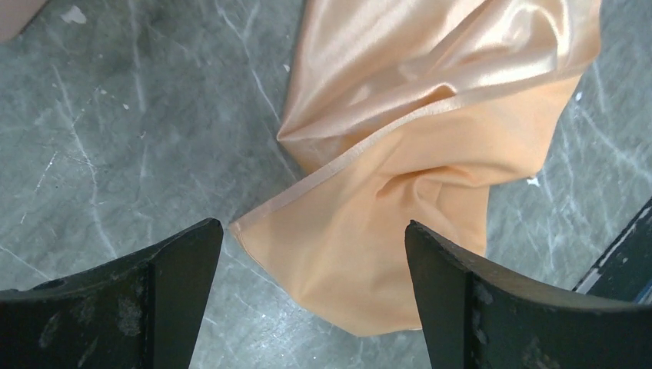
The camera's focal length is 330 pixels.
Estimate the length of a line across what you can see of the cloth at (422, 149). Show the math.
True size ≈ 17.1 cm
Edges: (286, 103), (512, 180)
Apparent size = √((512 − 286)² + (180 − 103)²) = 239 px
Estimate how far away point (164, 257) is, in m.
0.098
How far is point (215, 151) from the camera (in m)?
0.232
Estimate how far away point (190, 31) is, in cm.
22.3
